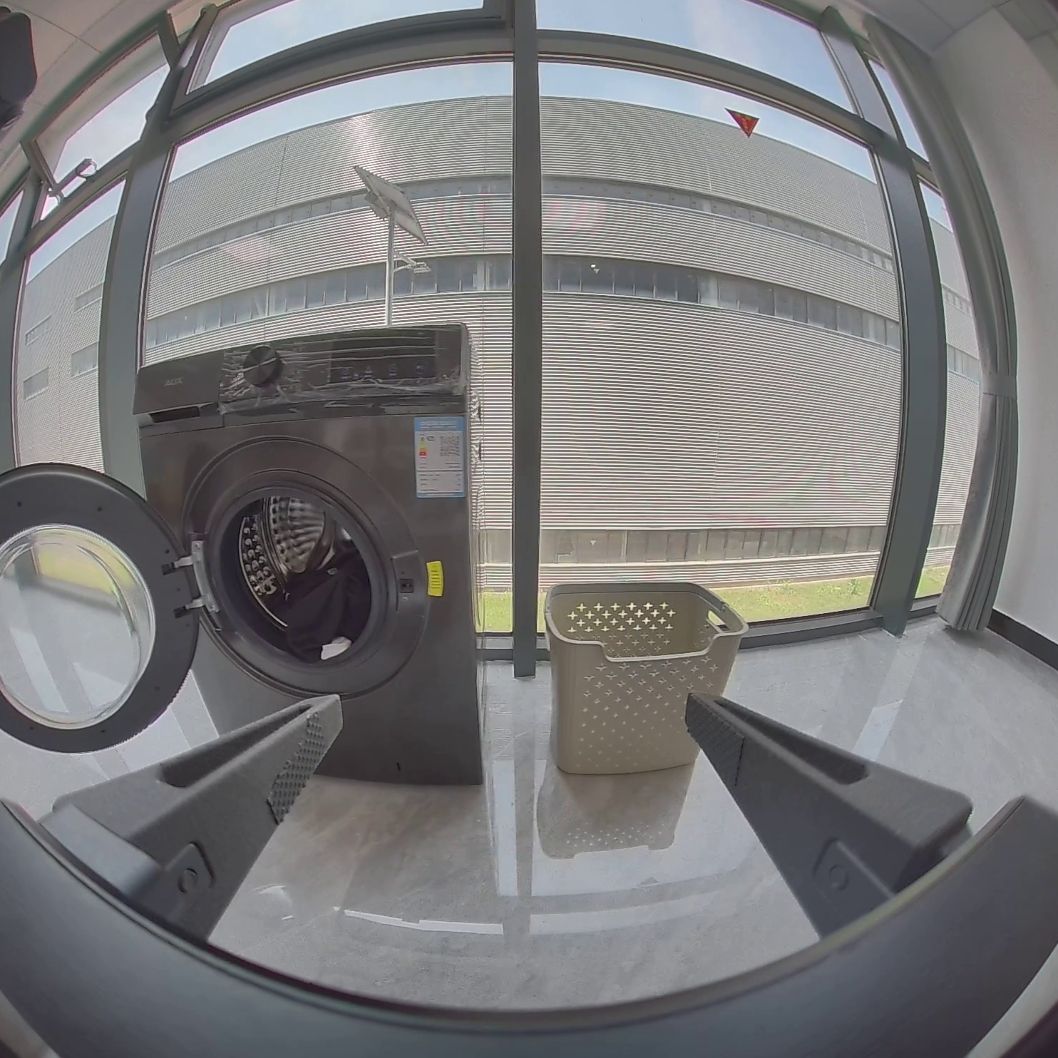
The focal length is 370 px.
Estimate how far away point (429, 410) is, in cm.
47.7
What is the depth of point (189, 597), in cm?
48.9
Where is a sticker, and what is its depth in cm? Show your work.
Pixel: (440, 440)
Opposite edges: (439, 418), (440, 497)
Apparent size = √((440 − 439)² + (497 − 418)²) = 79 px
Physical size ≈ 10.7 cm
Distance from the camera = focal length × physical size / apparent size = 370 × 10.7 / 79 = 50.1 cm
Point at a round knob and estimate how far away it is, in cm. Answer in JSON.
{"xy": [260, 363], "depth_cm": 44.1}
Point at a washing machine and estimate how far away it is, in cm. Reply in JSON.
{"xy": [308, 478], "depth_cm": 49.8}
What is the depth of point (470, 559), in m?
0.529
